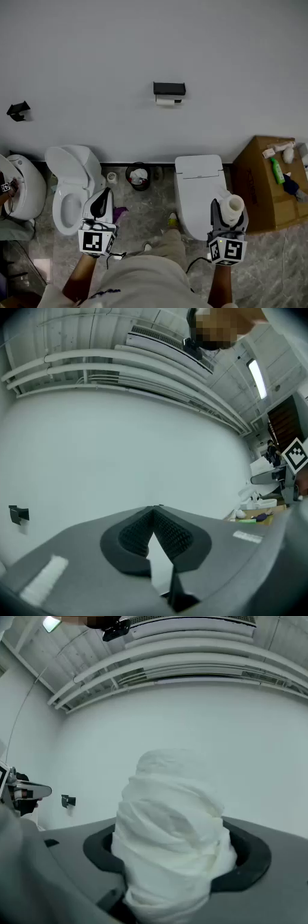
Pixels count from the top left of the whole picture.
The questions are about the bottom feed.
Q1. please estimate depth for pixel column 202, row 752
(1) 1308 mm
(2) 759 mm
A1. (2) 759 mm

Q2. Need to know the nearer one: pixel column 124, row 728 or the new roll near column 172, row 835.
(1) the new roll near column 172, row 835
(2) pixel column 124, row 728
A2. (1) the new roll near column 172, row 835

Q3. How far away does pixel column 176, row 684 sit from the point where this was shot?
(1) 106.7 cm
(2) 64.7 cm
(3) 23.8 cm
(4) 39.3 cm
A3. (1) 106.7 cm

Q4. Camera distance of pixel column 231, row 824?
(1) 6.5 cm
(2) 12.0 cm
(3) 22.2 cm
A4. (1) 6.5 cm

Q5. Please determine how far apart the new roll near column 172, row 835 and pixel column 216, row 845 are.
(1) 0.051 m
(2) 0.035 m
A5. (2) 0.035 m

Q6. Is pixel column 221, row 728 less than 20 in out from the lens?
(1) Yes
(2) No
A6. (2) No

